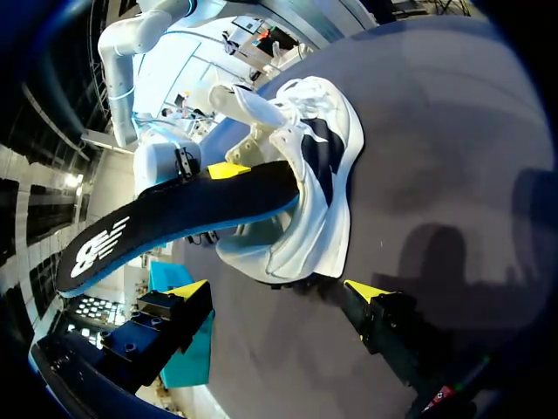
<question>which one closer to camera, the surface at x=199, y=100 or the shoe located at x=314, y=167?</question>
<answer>the shoe located at x=314, y=167</answer>
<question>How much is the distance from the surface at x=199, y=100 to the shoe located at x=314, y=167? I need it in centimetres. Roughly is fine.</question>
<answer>around 402 cm</answer>
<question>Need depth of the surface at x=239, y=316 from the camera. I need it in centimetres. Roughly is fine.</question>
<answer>around 30 cm</answer>
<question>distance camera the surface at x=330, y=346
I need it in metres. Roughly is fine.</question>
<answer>around 0.17 m</answer>
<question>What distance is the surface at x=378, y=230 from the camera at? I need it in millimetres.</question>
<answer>around 165 mm</answer>
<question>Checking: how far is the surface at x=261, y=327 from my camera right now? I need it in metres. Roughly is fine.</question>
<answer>around 0.26 m</answer>
